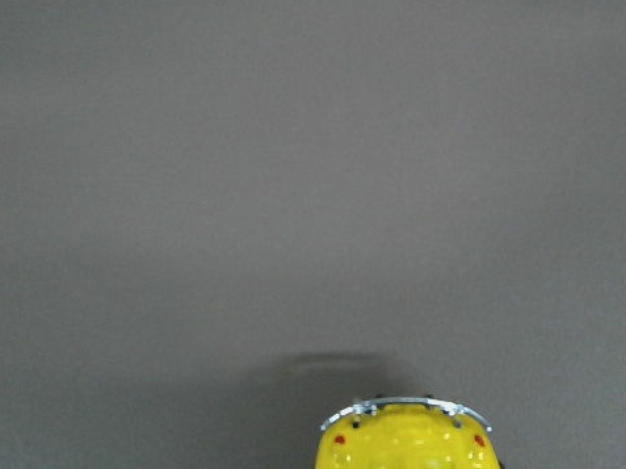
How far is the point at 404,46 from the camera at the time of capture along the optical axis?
7.16 inches

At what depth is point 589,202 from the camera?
174mm

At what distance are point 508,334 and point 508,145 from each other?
0.06 meters

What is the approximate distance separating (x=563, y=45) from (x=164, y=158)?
0.12 m

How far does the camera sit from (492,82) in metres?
0.18

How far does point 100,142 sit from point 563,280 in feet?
0.47

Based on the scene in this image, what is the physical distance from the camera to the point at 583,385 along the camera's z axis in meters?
0.17

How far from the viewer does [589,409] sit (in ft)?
0.55

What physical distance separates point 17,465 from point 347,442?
10.6cm

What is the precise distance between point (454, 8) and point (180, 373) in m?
0.14

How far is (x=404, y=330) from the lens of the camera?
0.17 meters

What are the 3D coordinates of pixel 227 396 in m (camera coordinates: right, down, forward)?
(-0.025, 0.047, 0.176)

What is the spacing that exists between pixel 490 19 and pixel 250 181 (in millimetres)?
87

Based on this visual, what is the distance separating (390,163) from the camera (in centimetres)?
17.9

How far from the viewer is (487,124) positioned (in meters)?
0.18

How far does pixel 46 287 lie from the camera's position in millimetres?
183

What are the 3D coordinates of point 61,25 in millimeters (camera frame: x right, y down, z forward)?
(-75, -63, 190)

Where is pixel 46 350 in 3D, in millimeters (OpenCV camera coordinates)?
(-78, 34, 181)
